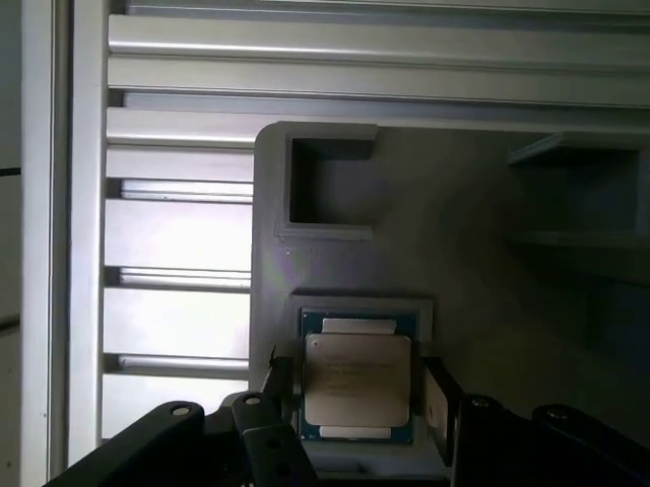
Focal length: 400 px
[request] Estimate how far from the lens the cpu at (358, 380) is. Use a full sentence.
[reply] In this image, the depth of the cpu at (358, 380) is roughly 16.1 cm.
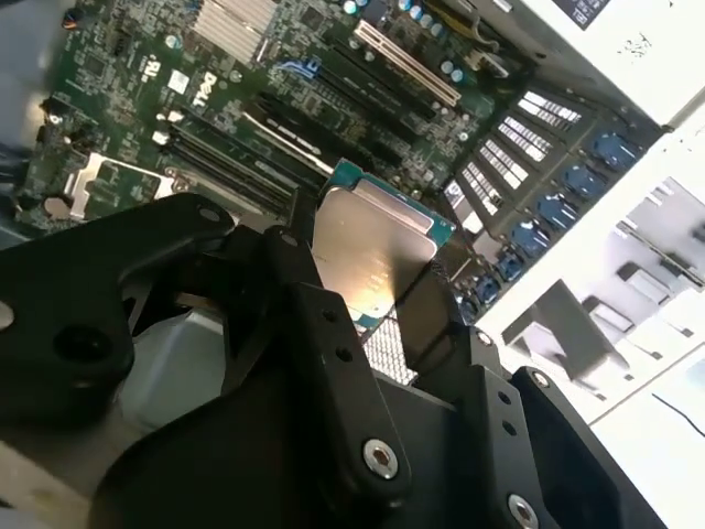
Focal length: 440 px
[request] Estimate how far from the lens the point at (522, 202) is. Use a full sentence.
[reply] In this image, the depth of the point at (522, 202) is roughly 25.0 cm.
